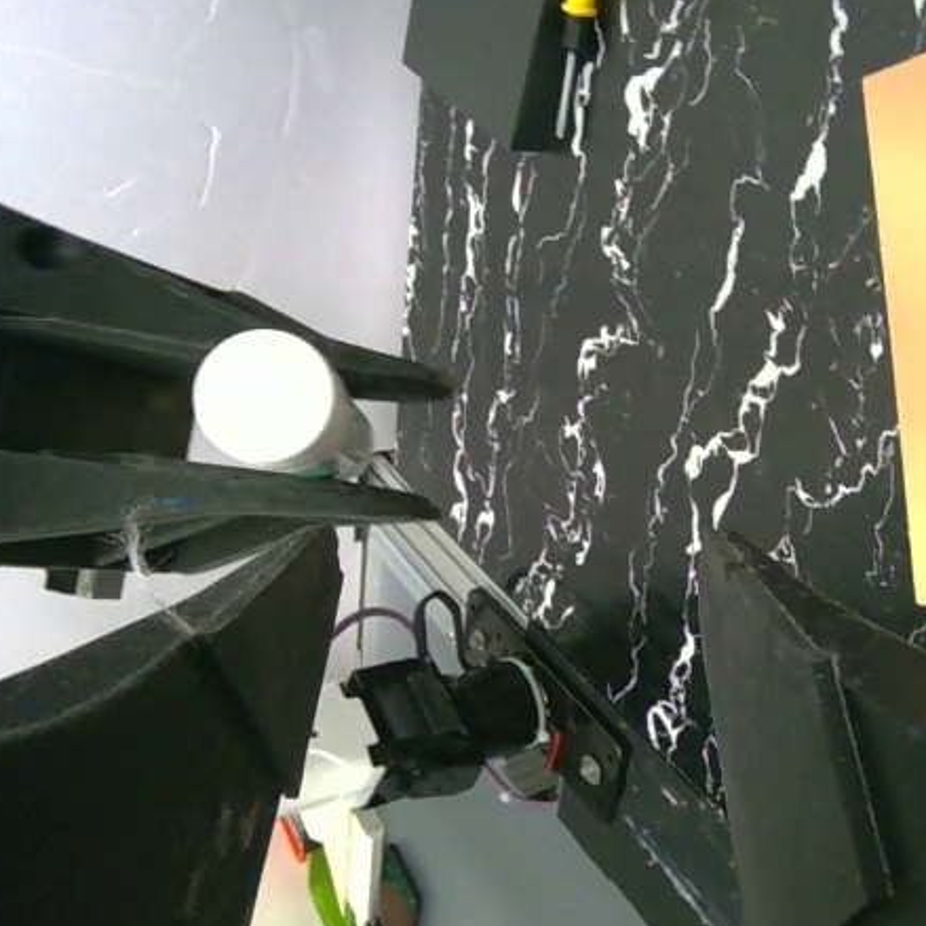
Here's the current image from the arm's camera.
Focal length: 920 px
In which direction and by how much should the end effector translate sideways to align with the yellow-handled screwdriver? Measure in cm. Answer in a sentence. The left/right gap between the gripper fingers and the yellow-handled screwdriver measures 2.5 cm to the right.
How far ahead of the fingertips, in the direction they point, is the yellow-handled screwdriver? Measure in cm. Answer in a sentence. The gripper's remaining advance to be level with the yellow-handled screwdriver is 41.4 cm.
